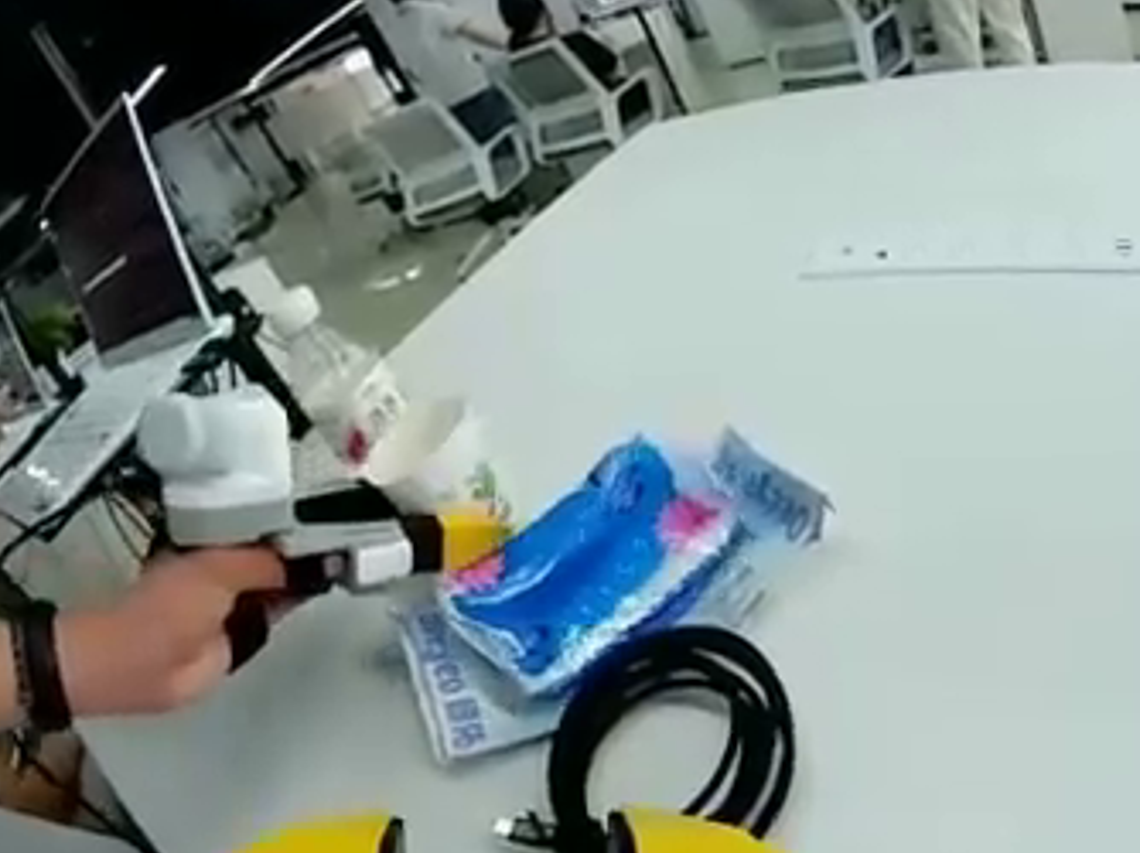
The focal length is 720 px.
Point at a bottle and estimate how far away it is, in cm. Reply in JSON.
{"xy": [349, 394], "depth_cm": 42.2}
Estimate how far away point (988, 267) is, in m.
0.392
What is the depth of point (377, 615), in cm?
43.3
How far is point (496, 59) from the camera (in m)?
2.619
